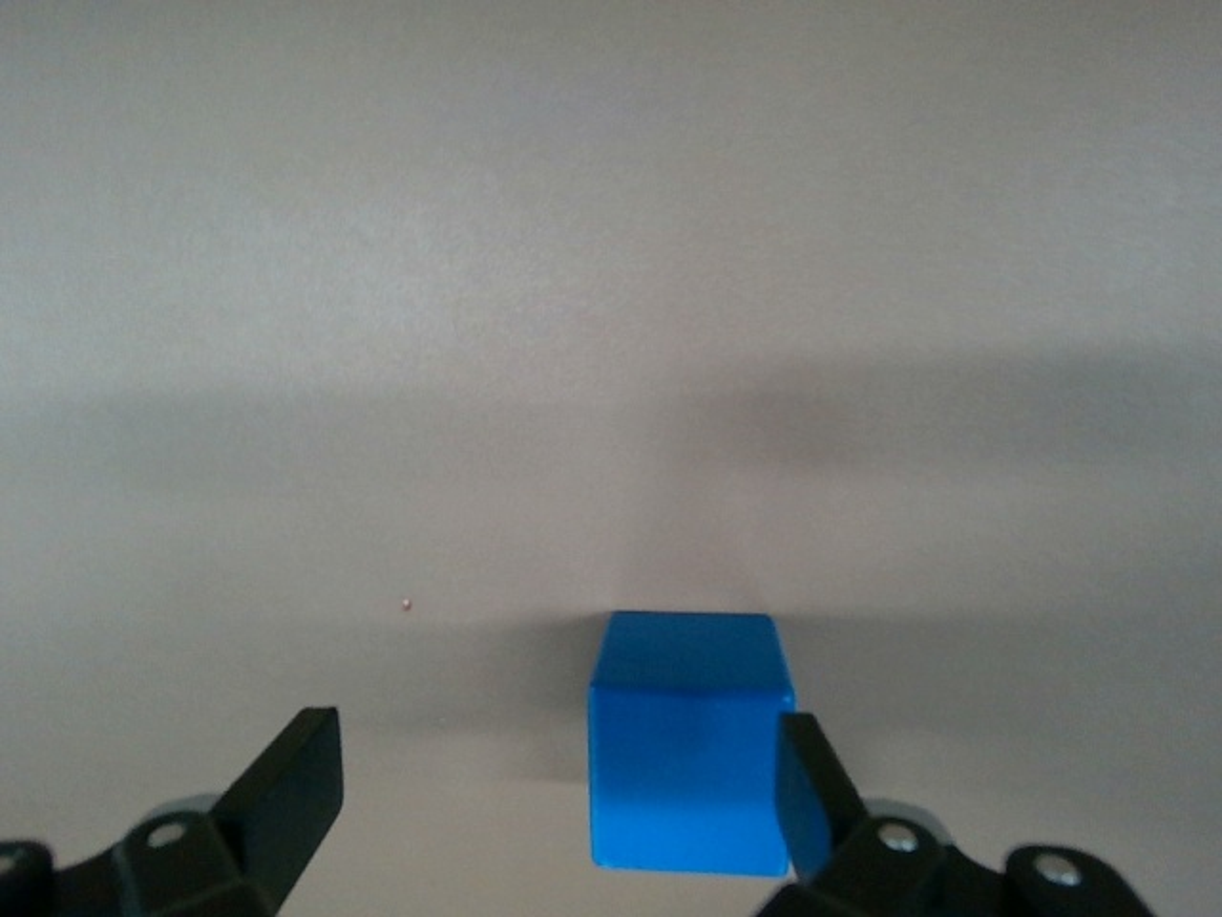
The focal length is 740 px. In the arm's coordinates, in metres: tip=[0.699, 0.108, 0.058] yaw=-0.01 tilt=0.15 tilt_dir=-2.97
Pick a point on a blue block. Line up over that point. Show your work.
Blue block: at (690, 688)
Going straight down, the gripper lands at: (576, 708)
Gap right in the image ~ 0.027 m
Gap up in the image ~ 0.006 m
Image right, in the arm's axes = (cos(yaw), sin(yaw)) = (cos(-0.01), sin(-0.01)) = (1.000, -0.010)
Image up, in the arm's axes = (-sin(yaw), cos(yaw)) = (0.010, 1.000)
Move = gap right * image right + gap up * image up = 0.027 * (1.000, -0.010) + 0.006 * (0.010, 1.000) = (0.027, 0.006) m
Goal = tip + move = (0.699, 0.108) + (0.027, 0.006) = (0.726, 0.114) m
Length of the move = sqrt(0.027**2 + 0.006**2) = 0.028 m
Lined up before moving (within 0.02 m)? 0.028 >= 0.02, so no
